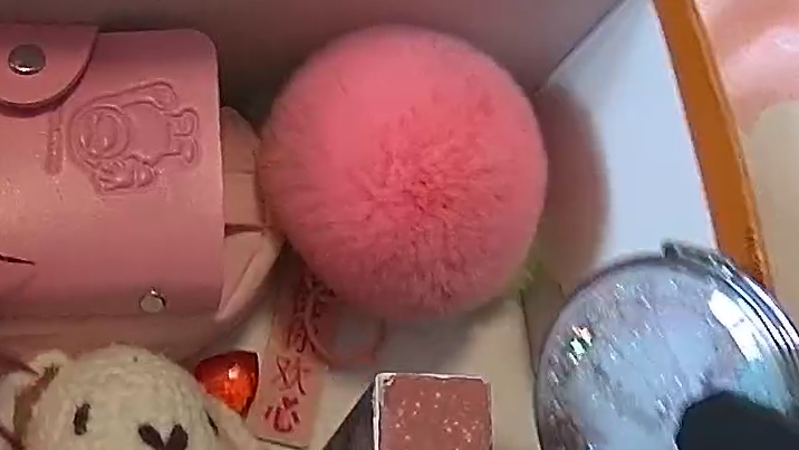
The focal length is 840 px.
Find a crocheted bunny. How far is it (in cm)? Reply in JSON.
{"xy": [117, 448], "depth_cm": 17.8}
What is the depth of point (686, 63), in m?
0.207
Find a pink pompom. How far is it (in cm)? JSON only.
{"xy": [405, 165], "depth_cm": 21.1}
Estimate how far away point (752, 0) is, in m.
0.304
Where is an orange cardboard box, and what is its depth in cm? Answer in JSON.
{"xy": [698, 91], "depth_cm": 20.4}
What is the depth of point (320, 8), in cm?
21.3
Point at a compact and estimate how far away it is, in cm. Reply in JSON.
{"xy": [655, 411], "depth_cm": 18.1}
